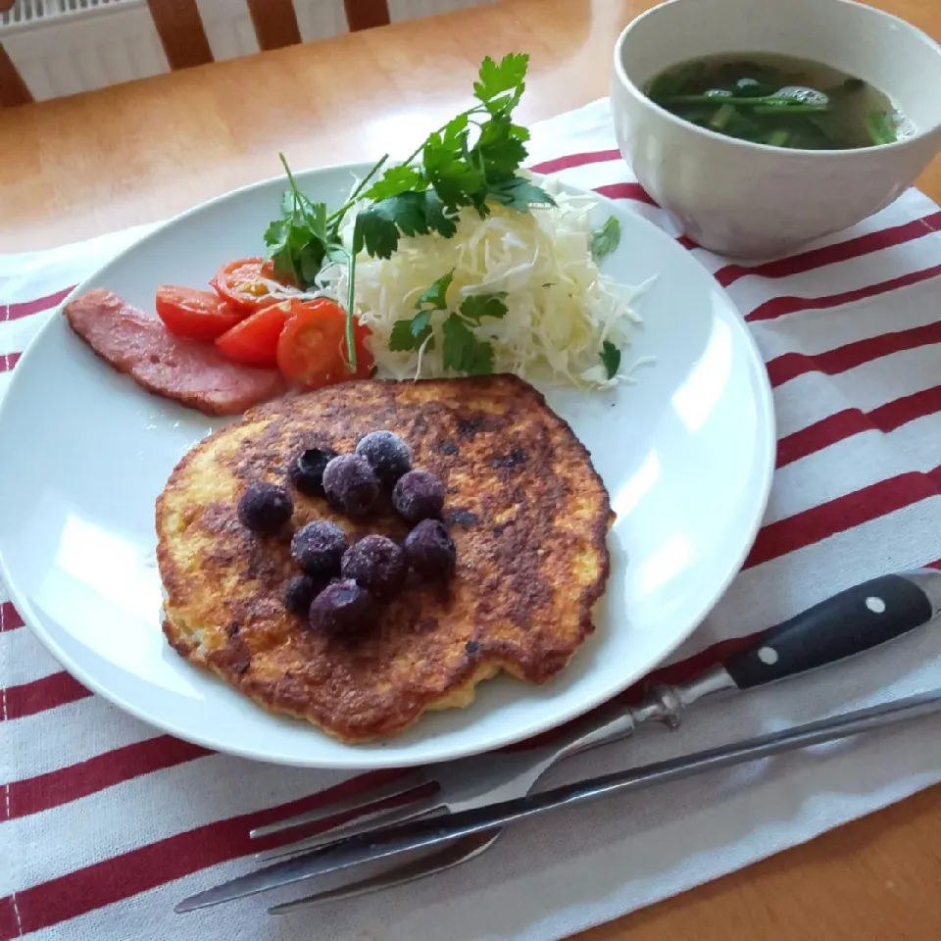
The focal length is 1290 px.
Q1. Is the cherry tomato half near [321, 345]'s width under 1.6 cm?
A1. no

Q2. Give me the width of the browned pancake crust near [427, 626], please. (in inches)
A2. roughly 5.7 in

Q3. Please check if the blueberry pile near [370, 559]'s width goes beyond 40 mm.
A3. yes

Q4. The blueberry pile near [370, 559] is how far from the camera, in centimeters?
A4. roughly 40.0 cm

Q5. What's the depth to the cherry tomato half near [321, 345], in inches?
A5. roughly 19.4 in

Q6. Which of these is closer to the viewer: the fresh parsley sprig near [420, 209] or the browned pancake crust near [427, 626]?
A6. the browned pancake crust

